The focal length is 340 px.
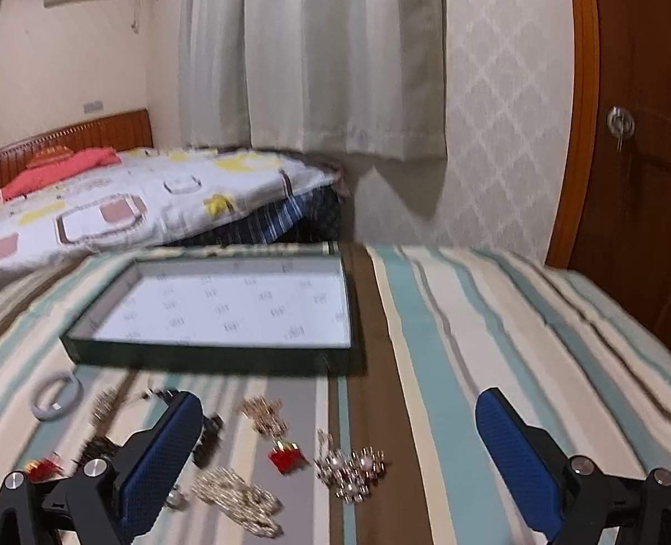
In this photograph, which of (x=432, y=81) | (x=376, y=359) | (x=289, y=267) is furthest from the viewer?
(x=432, y=81)

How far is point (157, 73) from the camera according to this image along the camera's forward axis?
2.083m

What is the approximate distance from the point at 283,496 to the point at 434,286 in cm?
35.1

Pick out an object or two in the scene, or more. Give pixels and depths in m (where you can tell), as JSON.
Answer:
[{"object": "striped tabletop", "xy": [458, 321], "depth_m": 0.388}, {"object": "wooden headboard", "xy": [70, 141]}]

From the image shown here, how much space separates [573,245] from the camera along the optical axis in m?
0.709

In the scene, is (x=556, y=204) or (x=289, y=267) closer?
(x=289, y=267)

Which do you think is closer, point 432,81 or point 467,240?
point 432,81

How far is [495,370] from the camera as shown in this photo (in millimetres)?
310

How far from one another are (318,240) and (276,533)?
1116 millimetres

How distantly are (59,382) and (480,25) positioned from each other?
1.109 m

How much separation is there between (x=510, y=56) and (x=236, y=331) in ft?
2.894

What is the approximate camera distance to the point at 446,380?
300mm

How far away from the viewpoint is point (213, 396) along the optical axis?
10.95 inches

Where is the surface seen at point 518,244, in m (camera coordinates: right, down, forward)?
(0.494, -0.084, 0.825)

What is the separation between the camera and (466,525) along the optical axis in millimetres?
167

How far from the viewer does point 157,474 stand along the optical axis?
0.226 ft

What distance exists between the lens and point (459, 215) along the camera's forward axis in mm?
927

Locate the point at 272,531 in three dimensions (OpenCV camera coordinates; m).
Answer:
(-0.040, 0.161, 0.164)
